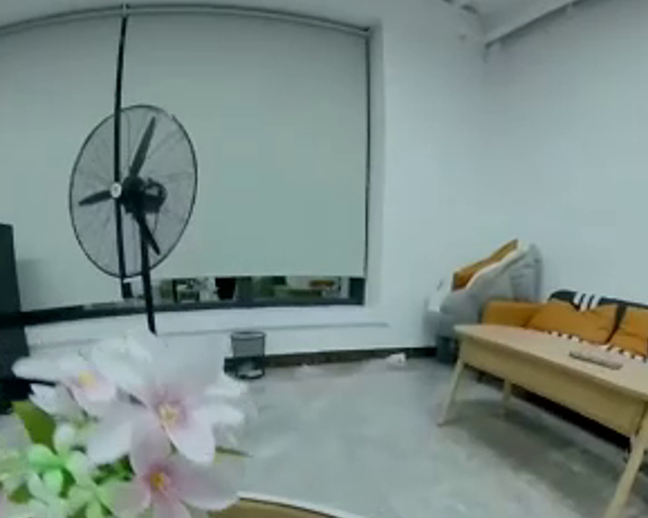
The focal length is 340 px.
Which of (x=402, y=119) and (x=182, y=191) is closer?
(x=182, y=191)

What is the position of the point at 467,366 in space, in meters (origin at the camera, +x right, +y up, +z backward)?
(1.062, -0.726, -2.309)

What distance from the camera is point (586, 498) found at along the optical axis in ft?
2.79

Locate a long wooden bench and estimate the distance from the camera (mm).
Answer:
[586, 373], 815 mm

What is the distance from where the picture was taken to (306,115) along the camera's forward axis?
262.6 centimetres

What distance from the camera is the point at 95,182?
1594 mm

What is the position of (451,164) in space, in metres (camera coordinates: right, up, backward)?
(1.012, 0.792, -2.818)

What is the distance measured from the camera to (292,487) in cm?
97.5

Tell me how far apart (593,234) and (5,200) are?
3953mm

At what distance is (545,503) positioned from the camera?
851 millimetres

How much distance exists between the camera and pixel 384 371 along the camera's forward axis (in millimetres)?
2345

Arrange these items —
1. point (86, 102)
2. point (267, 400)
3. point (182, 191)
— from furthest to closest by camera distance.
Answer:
point (86, 102), point (267, 400), point (182, 191)

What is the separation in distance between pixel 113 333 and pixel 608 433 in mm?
3006

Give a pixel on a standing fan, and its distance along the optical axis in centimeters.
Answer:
(133, 193), 153.8 centimeters

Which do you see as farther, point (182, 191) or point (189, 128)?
point (189, 128)

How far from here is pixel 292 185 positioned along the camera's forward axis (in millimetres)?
2578

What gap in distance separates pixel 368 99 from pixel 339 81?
0.26m

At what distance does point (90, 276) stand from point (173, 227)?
3.567ft

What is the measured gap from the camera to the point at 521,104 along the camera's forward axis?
276.4 cm
